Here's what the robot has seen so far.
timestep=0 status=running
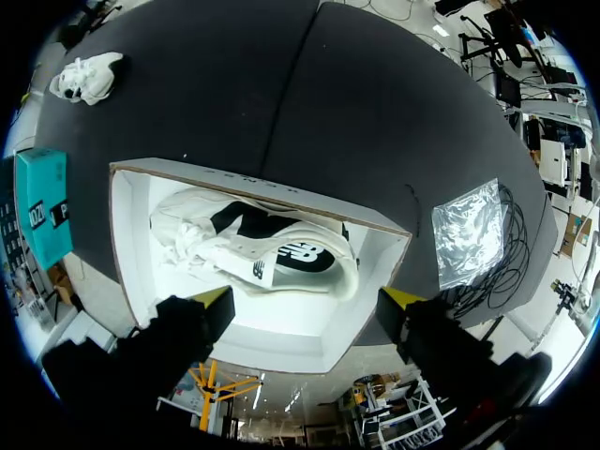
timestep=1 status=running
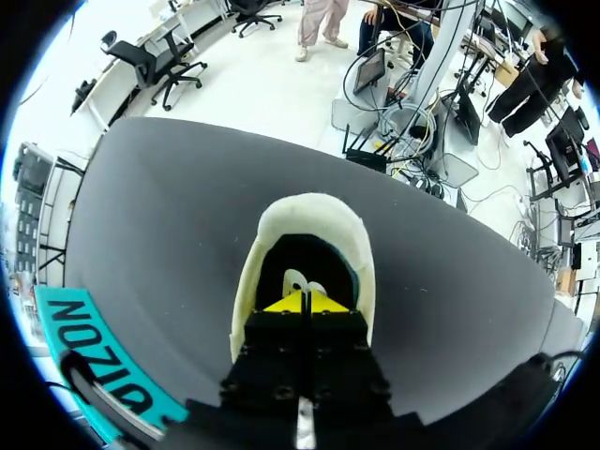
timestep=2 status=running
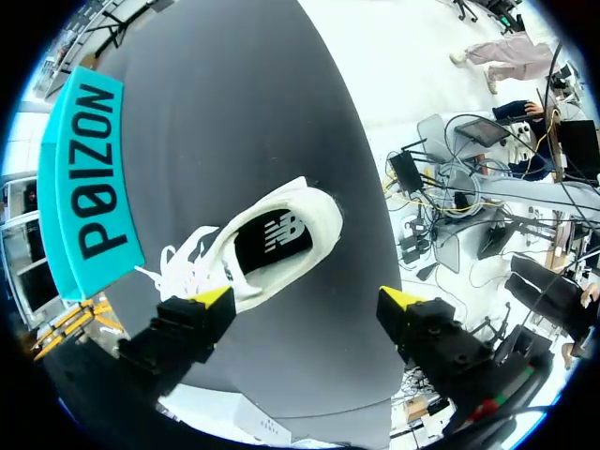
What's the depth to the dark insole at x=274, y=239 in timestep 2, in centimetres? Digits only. 21.5
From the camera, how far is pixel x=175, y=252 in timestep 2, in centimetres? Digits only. 26.1
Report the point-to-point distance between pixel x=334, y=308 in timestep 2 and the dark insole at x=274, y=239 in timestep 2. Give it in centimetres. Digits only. 14.8
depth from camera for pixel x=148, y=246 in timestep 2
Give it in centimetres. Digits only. 26.5
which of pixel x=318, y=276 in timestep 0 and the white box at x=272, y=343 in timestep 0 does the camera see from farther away white box at x=272, y=343 in timestep 0
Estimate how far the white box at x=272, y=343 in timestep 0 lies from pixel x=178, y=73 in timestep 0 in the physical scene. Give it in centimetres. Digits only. 51.1
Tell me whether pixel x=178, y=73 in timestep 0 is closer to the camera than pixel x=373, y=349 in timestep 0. yes
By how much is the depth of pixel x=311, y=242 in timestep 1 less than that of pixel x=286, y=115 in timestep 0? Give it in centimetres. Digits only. 14.3
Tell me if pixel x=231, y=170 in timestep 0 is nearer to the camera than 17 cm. no
